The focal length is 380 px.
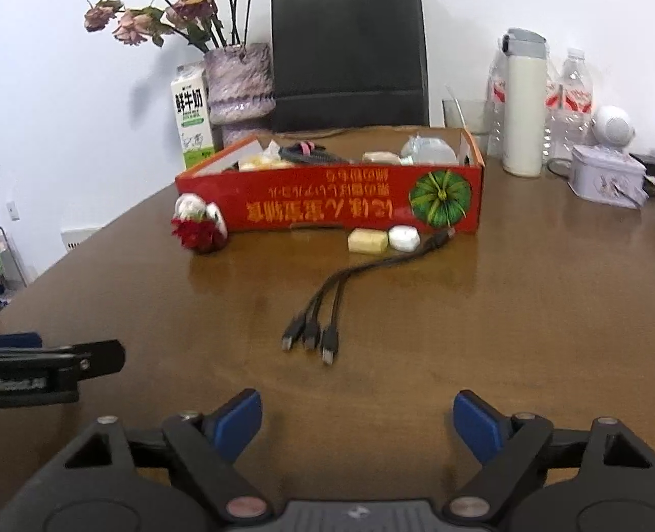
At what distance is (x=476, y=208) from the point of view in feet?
1.07

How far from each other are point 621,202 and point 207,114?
71.0 cm

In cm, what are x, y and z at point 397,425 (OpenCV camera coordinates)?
(3.4, 7.8, 17.3)

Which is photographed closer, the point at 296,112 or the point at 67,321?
the point at 67,321

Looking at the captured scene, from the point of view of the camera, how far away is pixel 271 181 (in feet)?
1.20

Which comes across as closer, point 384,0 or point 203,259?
point 203,259

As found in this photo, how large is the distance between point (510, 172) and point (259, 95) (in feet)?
1.43

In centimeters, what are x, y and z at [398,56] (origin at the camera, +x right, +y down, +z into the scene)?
(10.0, -32.1, 51.0)

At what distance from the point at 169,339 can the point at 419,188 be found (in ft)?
0.80

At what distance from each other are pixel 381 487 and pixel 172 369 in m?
0.15

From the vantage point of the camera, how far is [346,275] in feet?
0.98

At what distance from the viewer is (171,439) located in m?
0.07

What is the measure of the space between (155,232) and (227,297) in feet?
0.76

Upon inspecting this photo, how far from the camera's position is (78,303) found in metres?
0.33

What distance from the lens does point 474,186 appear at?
12.47 inches

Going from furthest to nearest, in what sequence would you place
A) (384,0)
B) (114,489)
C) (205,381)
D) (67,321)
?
(384,0), (67,321), (205,381), (114,489)

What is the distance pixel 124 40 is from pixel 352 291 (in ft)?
1.93

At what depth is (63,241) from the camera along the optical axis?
45.10 inches

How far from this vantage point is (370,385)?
0.654ft

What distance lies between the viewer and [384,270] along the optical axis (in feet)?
0.99

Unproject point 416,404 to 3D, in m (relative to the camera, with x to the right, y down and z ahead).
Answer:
(0.046, 0.071, 0.183)

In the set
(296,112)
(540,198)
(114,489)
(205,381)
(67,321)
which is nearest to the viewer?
(114,489)
